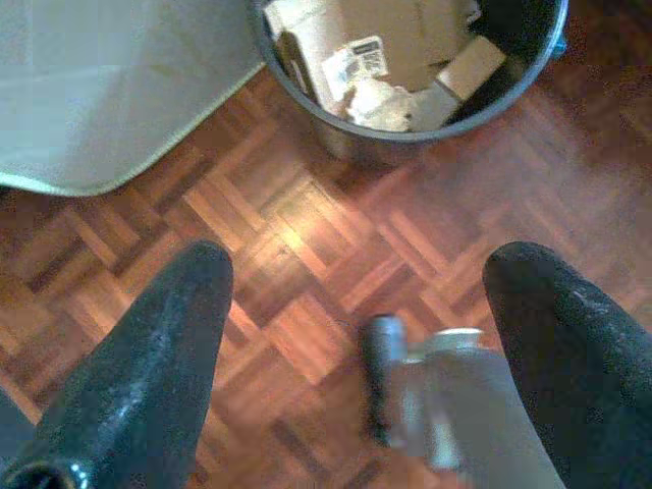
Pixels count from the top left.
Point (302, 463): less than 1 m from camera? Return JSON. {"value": true}
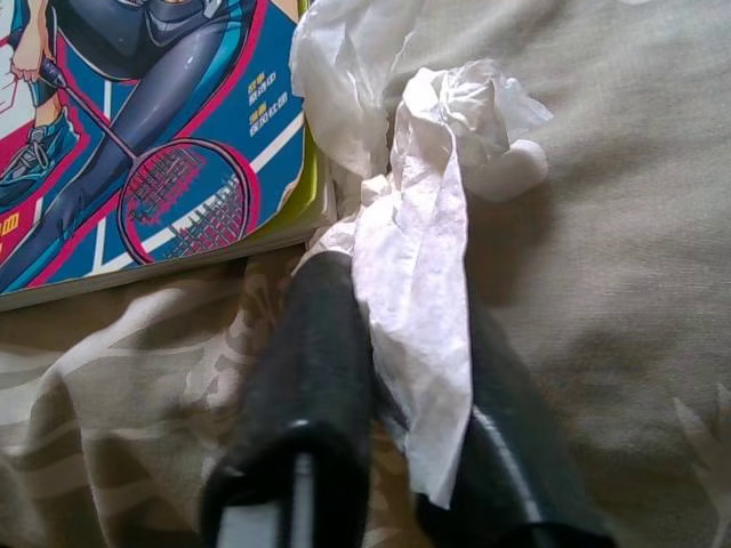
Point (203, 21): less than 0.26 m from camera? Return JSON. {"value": true}
